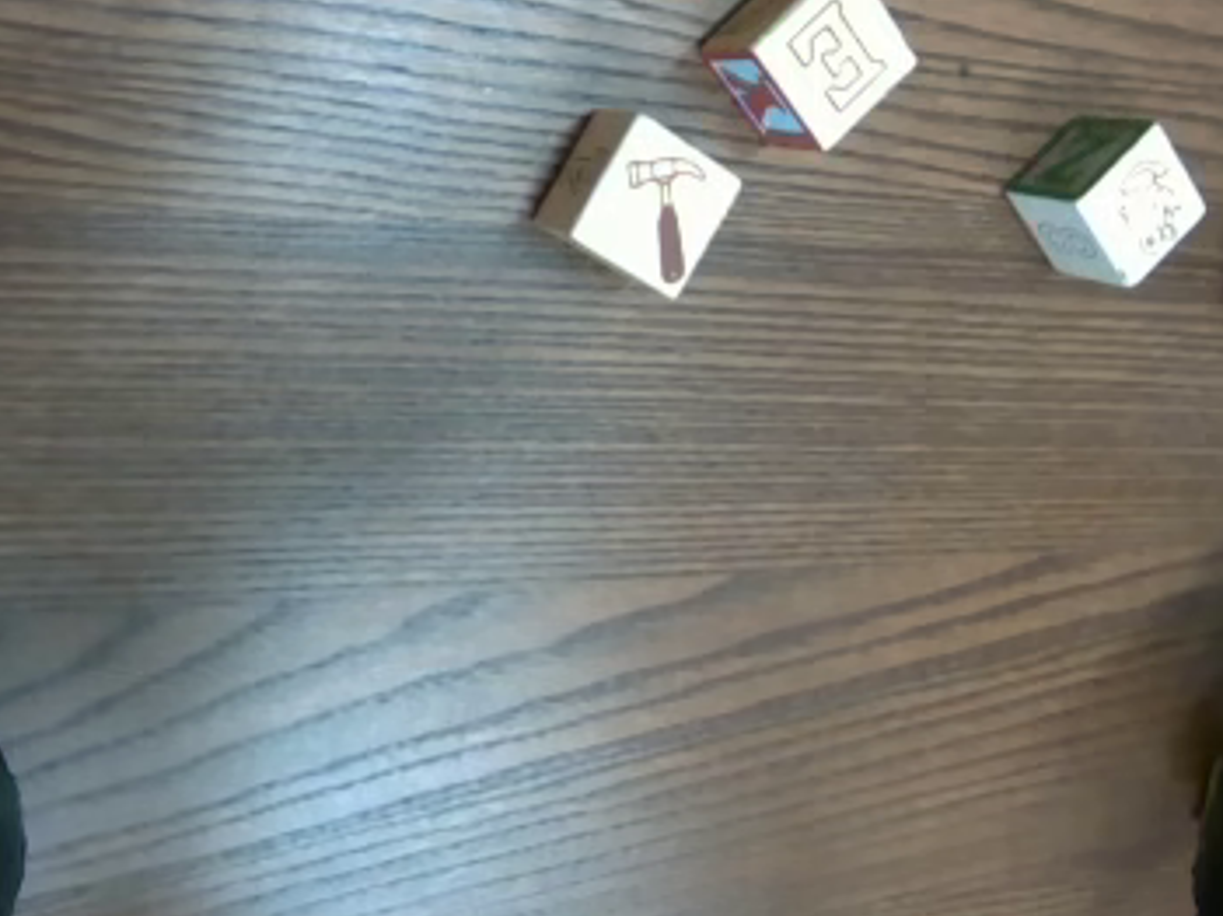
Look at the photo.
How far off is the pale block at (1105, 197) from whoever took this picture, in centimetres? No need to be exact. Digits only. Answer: 28
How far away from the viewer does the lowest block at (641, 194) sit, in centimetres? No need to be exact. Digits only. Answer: 24
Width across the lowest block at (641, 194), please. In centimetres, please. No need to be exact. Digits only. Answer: 4
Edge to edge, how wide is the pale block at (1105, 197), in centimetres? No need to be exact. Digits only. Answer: 4
